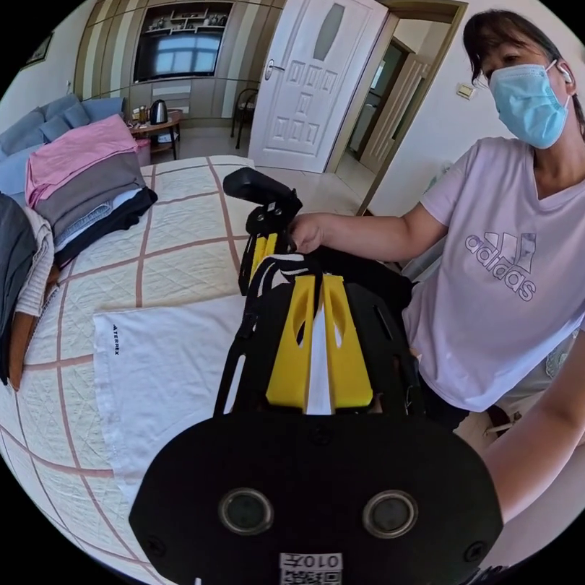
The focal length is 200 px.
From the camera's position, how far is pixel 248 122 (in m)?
1.769

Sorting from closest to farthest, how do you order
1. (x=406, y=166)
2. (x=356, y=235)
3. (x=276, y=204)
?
1. (x=276, y=204)
2. (x=356, y=235)
3. (x=406, y=166)

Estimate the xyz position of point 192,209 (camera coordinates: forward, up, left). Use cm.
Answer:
(42.4, 19.1, 24.0)

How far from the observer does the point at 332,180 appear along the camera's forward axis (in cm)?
193.6

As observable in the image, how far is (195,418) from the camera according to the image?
22.2cm

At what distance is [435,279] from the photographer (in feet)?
1.278

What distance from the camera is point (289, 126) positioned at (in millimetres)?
1428

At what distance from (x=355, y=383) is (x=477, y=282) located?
0.366 metres

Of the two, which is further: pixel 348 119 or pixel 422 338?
pixel 348 119

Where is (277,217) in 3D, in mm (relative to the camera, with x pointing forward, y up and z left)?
(264, 101, 21)

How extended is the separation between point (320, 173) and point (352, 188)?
1.282ft

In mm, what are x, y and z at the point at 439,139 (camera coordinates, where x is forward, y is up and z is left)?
(712, 838, -788)

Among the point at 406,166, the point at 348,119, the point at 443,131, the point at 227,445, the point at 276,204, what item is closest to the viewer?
the point at 227,445

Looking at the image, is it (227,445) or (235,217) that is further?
(235,217)

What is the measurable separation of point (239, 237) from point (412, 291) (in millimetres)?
465

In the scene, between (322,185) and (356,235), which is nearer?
(356,235)

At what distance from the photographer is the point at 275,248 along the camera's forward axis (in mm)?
249

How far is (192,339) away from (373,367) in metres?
0.279

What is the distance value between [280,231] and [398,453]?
25.4cm

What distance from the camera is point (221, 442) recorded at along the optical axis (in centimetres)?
4.7

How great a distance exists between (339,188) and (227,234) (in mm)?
1843

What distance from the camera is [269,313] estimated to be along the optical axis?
0.095 m

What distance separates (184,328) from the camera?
0.284 m
